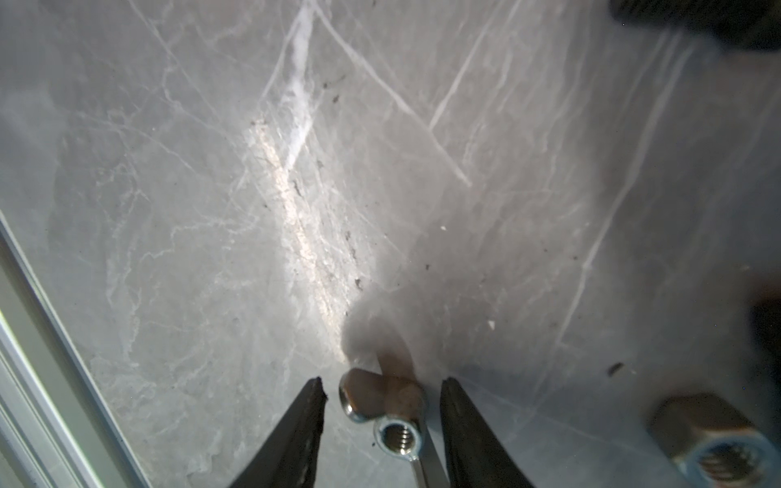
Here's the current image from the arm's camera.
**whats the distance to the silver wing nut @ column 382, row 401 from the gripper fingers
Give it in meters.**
0.004 m

